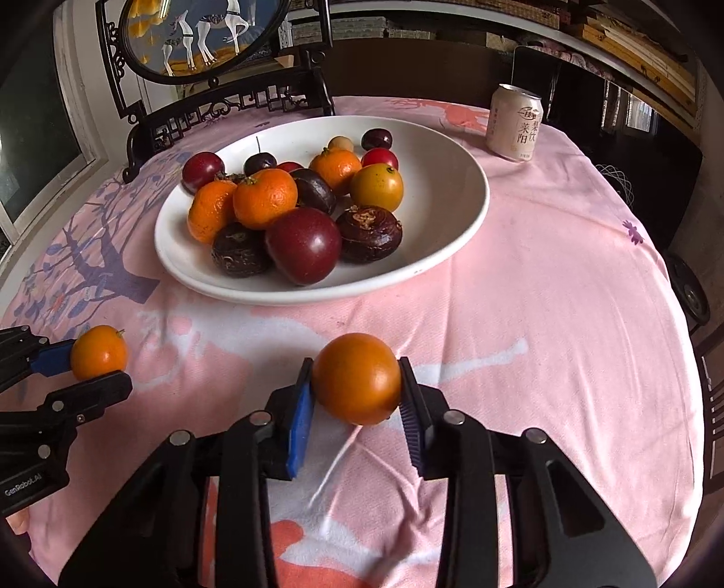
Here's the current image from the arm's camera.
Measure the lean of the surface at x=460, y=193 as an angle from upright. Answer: ~48°
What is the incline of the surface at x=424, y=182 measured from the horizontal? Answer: ~16°
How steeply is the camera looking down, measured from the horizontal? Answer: ~54°
